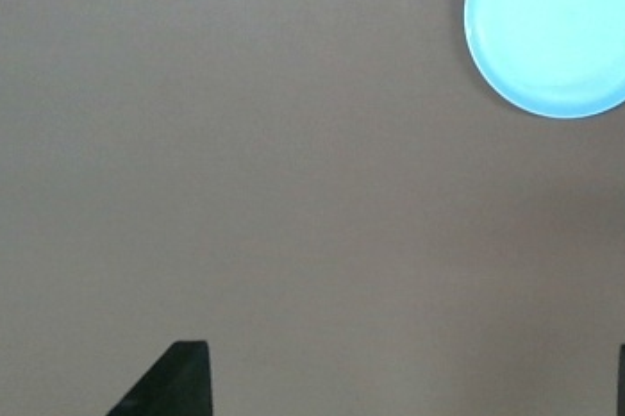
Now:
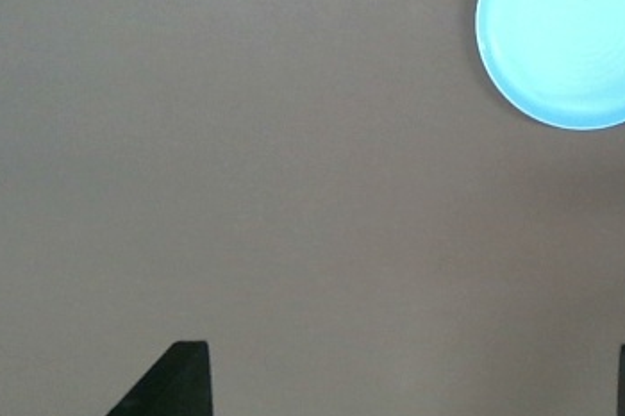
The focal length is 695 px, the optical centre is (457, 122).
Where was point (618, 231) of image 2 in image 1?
[601, 217]
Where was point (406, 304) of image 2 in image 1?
[396, 291]
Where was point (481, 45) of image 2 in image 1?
[469, 38]
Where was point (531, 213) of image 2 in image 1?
[517, 201]
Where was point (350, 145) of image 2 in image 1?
[343, 135]
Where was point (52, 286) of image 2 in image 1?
[47, 276]
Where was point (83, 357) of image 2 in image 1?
[76, 348]
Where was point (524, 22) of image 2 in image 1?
[510, 16]
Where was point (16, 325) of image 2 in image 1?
[10, 316]
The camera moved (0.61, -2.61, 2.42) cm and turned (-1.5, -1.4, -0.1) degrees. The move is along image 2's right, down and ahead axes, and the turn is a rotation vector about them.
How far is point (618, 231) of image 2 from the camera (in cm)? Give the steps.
Match in image 1: (601, 217)
Lens distortion: small
Corrected for the turn = (601, 217) rotated by (1.5, 1.4, 0.1) degrees = (618, 199)
Parallax in y = 199 - 231 = -32 px
Pixels from centre = 199 - 122 = 77 px
Depth = (focal length * move down - pixels from centre * move ahead) / parallax = (695 * (-2.61) - 77 * 2.42) / (-32) = (-1813.95 - 186.34) / (-32) = -2000.29 / (-32) = 62.5 cm
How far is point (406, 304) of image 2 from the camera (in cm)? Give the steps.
Match in image 1: (396, 291)
Lens distortion: small
Corrected for the turn = (396, 291) rotated by (1.5, 1.4, 0.1) degrees = (413, 271)
Parallax in y = 271 - 304 = -33 px
Pixels from centre = 271 - 122 = 149 px
Depth = (focal length * move down - pixels from centre * move ahead) / parallax = (695 * (-2.61) - 149 * 2.42) / (-33) = (-1813.95 - 360.58) / (-33) = -2174.53 / (-33) = 65.9 cm
